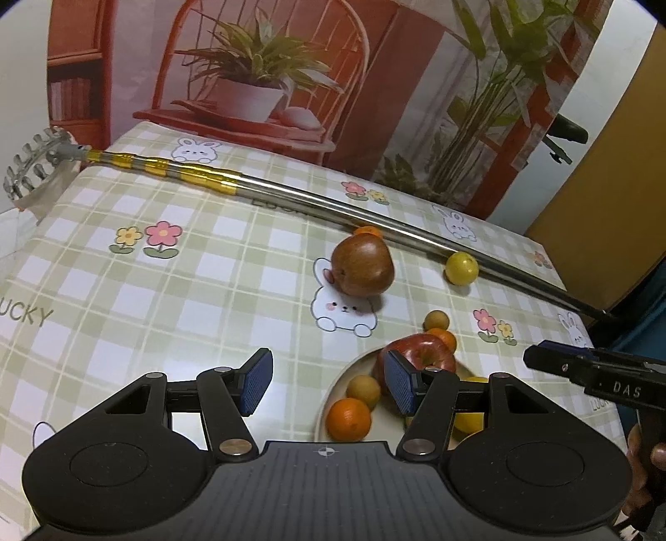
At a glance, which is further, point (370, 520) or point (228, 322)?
point (228, 322)

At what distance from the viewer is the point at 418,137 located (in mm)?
649

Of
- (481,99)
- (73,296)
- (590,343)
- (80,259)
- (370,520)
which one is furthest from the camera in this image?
(481,99)

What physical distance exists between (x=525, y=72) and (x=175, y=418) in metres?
0.871

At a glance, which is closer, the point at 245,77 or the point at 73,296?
the point at 73,296

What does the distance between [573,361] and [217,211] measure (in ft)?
1.258

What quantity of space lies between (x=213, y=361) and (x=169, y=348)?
3.9 cm

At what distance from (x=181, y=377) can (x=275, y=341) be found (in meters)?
0.089

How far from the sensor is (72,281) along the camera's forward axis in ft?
0.744

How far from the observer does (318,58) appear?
49.6 centimetres

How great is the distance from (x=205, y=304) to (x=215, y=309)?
0.44 inches

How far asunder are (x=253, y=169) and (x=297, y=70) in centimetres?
26.9

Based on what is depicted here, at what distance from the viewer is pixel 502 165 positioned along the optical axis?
69.3 centimetres

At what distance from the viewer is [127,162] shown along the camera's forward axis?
0.338 m

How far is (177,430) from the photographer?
0.193 meters

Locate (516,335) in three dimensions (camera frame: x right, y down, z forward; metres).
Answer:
(0.275, 0.077, 0.390)

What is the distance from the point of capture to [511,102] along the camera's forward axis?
55.7cm

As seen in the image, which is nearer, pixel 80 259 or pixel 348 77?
pixel 80 259

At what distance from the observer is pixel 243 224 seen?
0.351m

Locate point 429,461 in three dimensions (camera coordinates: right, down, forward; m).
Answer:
(0.021, 0.037, 0.054)

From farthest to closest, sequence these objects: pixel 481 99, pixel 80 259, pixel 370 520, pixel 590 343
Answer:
pixel 481 99
pixel 590 343
pixel 80 259
pixel 370 520

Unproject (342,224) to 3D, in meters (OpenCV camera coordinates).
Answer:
(0.020, -0.075, 0.404)

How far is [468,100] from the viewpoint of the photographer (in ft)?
1.853
